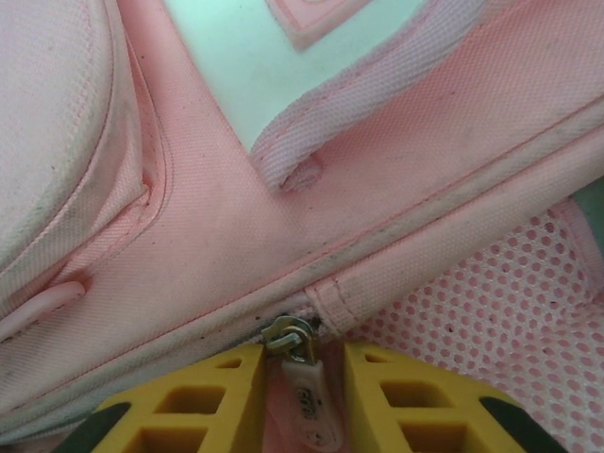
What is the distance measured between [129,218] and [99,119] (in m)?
0.025

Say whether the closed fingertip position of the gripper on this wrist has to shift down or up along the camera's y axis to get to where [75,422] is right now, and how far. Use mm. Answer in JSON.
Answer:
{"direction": "down", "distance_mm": 21}

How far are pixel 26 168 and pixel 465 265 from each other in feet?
0.371

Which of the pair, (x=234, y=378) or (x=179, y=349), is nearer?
(x=234, y=378)

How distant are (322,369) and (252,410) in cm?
2.6

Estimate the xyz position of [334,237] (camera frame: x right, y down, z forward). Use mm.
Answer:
(8, 2, 84)

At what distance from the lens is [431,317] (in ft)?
0.319

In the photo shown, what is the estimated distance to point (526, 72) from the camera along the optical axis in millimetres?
78

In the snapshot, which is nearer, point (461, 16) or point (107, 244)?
point (461, 16)

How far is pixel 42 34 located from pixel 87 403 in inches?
3.90

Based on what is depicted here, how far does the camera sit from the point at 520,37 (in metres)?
0.078

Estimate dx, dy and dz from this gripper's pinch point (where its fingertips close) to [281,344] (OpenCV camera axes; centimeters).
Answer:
(-0.6, -0.6, -0.4)

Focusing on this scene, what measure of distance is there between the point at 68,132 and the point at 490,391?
105mm

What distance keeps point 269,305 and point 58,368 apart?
60mm

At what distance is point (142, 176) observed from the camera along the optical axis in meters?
0.093

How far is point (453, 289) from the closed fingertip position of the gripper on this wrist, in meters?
0.043

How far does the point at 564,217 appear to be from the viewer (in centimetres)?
9.1

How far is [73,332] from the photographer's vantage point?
0.322 ft

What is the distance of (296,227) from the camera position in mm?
85

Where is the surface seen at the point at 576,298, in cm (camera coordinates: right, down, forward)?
(6.9, 1.8, 9.1)

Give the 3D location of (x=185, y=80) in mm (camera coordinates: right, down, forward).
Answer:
(-30, -38, 97)

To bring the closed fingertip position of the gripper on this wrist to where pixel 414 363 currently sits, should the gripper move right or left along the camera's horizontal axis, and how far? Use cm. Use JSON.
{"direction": "right", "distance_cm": 2.2}

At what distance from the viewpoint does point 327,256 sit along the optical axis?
0.276 ft

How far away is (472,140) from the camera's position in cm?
7.9
